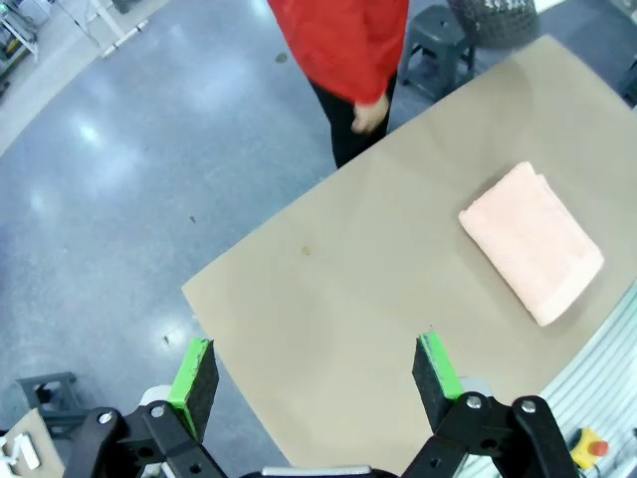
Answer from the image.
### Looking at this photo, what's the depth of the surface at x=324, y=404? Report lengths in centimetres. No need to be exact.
Roughly 62 cm.

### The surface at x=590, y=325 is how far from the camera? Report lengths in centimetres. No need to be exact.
Roughly 57 cm.

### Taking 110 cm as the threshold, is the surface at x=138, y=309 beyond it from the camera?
Yes.

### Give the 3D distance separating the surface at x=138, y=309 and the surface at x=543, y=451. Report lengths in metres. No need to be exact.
Roughly 1.90 m.

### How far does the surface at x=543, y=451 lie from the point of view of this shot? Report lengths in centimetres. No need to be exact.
Roughly 7 cm.

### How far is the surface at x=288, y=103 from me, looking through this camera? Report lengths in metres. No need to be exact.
Roughly 1.89 m.

